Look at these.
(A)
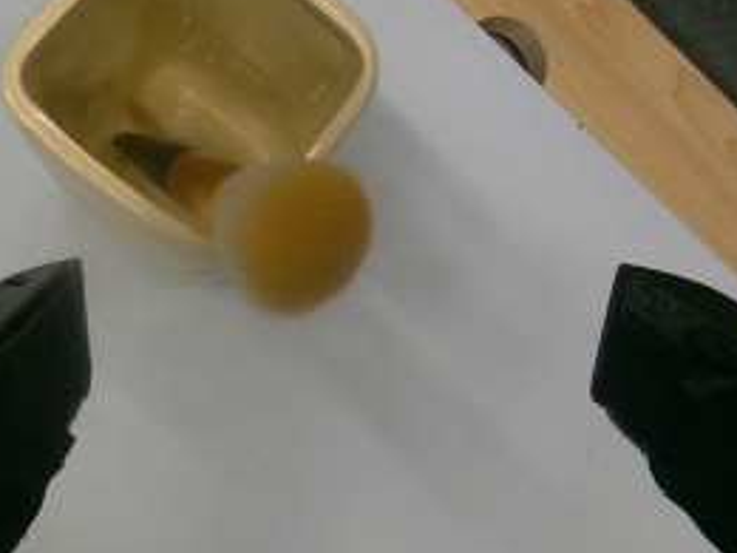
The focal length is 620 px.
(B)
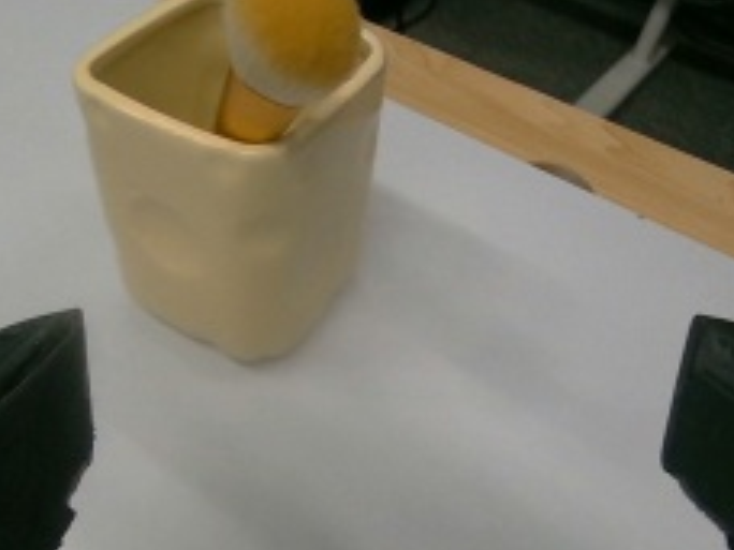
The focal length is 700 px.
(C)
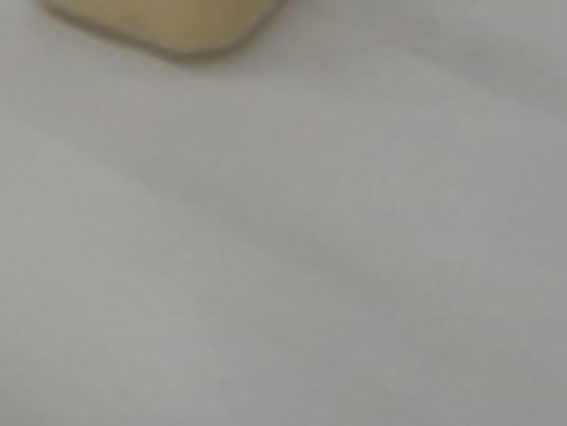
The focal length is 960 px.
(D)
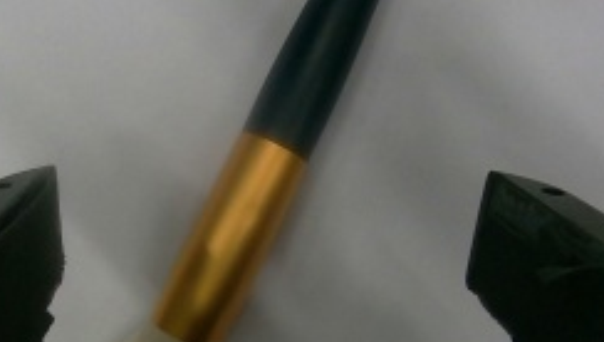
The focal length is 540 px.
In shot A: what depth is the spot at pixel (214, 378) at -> Around 0.257 meters
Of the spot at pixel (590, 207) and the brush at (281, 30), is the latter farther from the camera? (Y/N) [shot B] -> N
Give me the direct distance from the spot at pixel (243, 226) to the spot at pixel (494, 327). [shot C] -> Around 0.068 meters
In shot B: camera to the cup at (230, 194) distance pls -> Around 0.205 meters
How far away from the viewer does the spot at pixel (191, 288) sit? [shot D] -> Around 0.112 meters
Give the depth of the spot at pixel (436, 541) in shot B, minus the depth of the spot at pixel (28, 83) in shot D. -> 0.118 meters
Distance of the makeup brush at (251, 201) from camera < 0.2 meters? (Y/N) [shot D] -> Y
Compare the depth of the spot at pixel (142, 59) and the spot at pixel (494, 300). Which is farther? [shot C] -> The spot at pixel (142, 59)
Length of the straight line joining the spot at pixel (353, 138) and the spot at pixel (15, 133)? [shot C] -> Around 0.102 meters
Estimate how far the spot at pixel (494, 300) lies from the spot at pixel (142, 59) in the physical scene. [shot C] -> Around 0.132 meters
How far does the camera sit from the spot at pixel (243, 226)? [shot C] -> Around 0.263 meters
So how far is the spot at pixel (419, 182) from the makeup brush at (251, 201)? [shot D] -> Around 0.046 meters
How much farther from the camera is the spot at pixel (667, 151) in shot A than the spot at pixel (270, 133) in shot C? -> 0.084 meters
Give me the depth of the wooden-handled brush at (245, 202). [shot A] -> Around 0.108 meters
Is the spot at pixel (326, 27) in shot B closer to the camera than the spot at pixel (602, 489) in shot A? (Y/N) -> Y
